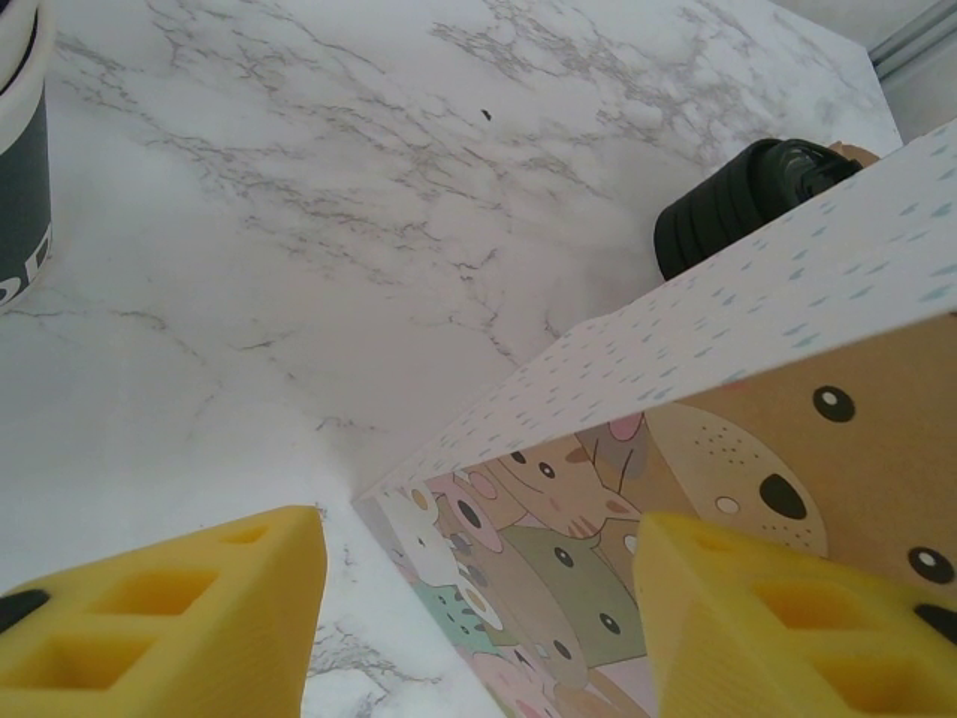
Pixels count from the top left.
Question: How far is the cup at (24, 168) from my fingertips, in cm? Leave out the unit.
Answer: 14.1

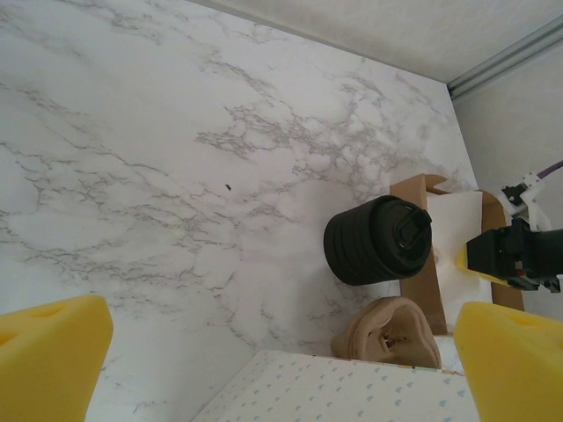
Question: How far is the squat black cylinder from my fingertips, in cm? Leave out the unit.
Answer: 26.0

